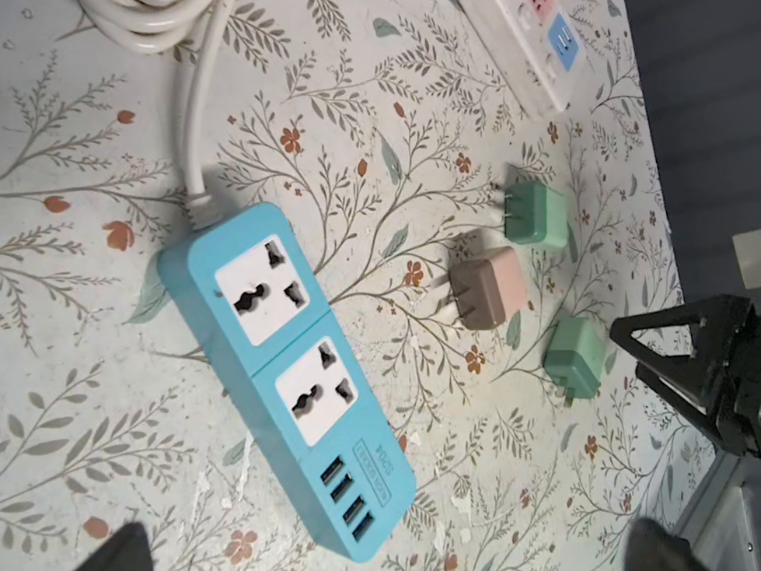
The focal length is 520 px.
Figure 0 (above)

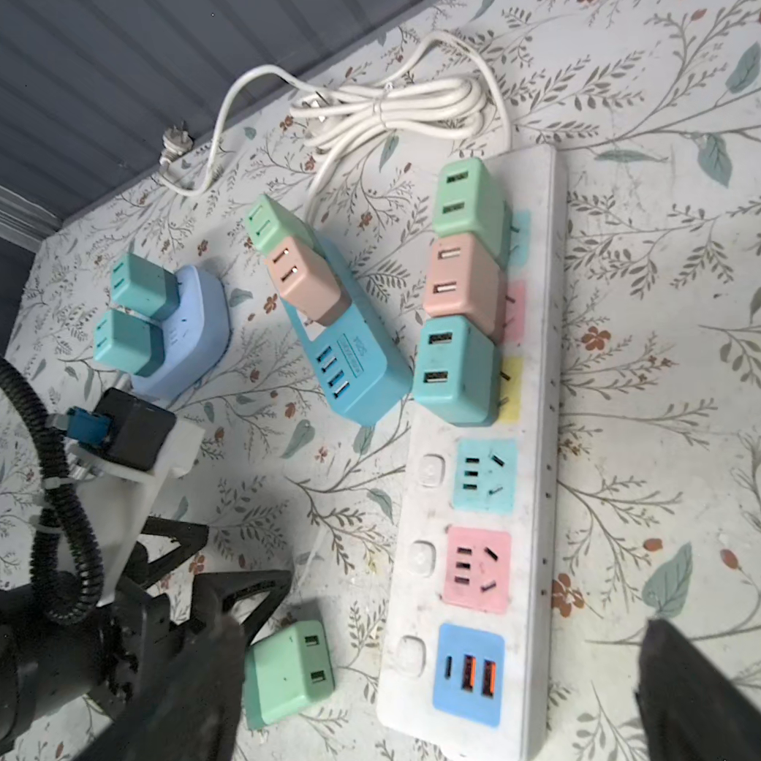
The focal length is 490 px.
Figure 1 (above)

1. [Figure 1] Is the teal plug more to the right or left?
Left
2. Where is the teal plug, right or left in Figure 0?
Right
